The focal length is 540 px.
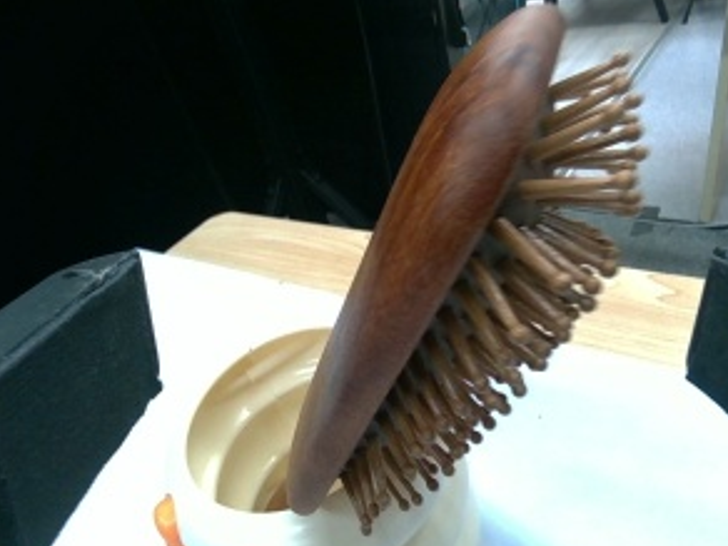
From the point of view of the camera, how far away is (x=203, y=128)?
4.137 ft

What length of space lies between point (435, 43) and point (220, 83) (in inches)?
20.52

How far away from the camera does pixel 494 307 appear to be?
96mm

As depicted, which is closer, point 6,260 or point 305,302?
point 305,302

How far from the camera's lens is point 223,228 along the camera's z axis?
1.860 ft

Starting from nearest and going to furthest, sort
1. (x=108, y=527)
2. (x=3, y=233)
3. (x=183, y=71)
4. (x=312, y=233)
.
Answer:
(x=108, y=527) < (x=312, y=233) < (x=3, y=233) < (x=183, y=71)

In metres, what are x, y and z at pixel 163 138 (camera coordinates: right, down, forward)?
(-0.440, -0.296, 1.207)

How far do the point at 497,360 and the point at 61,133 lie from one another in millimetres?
1192

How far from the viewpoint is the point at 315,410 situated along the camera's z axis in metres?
0.119

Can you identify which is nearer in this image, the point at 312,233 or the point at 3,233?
the point at 312,233

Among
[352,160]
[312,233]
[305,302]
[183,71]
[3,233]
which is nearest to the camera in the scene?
[305,302]

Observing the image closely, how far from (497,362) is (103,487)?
0.949 ft

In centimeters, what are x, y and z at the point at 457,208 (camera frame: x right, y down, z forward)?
(1.4, -1.0, 8.3)

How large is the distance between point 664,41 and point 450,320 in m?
3.026

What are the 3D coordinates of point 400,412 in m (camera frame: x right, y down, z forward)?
(0.008, 0.030, 0.117)

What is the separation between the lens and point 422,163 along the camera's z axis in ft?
0.295

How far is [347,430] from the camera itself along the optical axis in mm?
113

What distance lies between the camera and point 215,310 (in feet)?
1.374

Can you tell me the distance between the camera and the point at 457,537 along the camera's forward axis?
0.634 feet

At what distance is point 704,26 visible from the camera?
8.342 ft

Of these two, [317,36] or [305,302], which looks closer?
[305,302]

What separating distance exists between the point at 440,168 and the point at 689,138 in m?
2.063

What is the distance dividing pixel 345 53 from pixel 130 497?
111.4 cm
